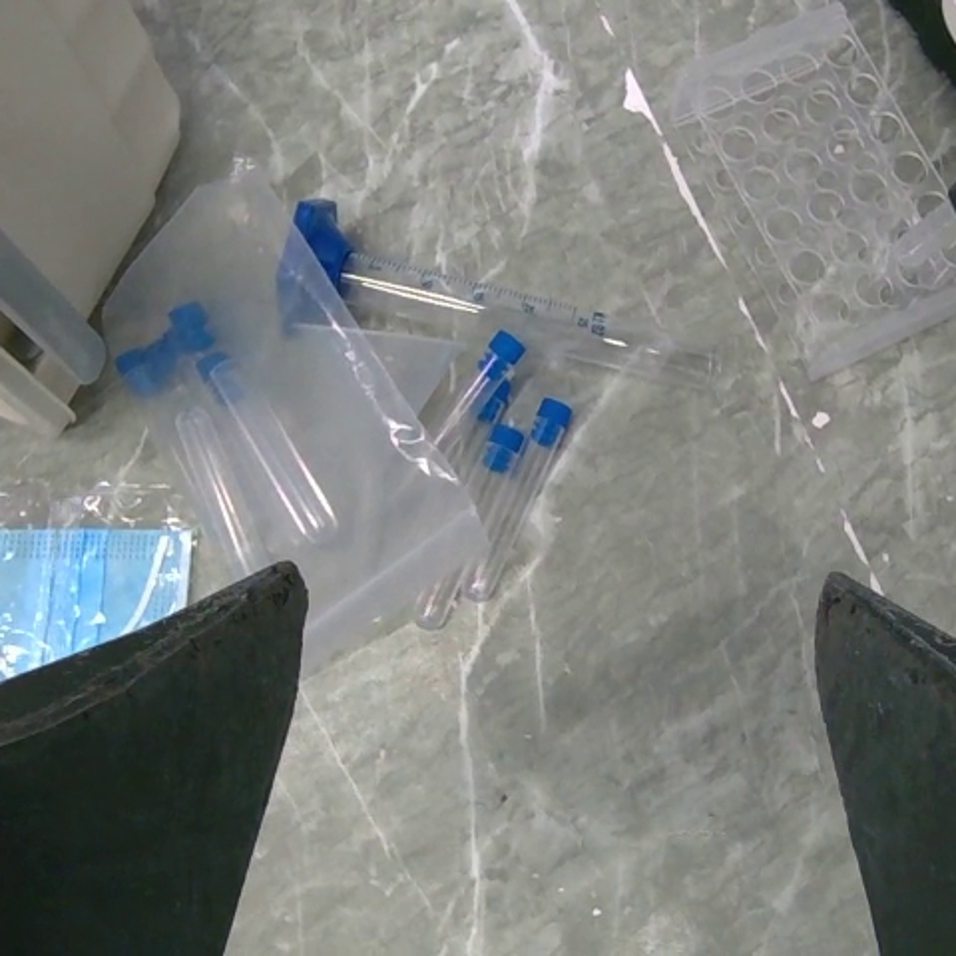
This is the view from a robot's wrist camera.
Q: is the blue cap at x=552, y=419 on the left or right of the robot's hand in this shot?
(a) right
(b) left
A: b
Q: When the packaged blue face mask at x=48, y=588 is moved to the blue cap at x=552, y=419, does it go right or left in the photo?
(a) right
(b) left
A: a
Q: With respect to the packaged blue face mask at x=48, y=588, does the blue cap at x=552, y=419 appear down or up in the frame?
(a) up
(b) down
A: a
